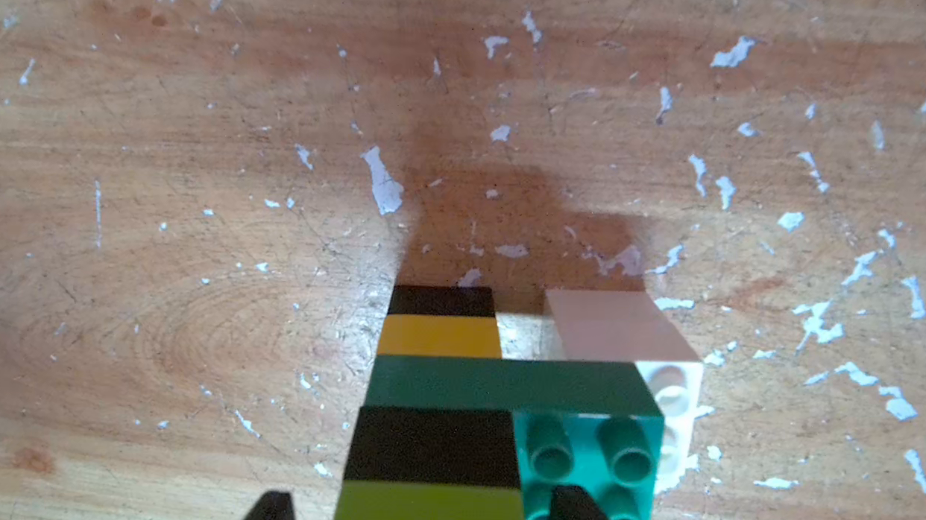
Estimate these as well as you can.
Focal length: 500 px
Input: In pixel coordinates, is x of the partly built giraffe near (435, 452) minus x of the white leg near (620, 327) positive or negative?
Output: Negative.
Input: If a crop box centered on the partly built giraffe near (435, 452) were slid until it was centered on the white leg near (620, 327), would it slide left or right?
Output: Right.
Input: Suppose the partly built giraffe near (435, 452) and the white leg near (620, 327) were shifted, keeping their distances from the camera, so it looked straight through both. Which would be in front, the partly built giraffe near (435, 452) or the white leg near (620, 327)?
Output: The partly built giraffe.
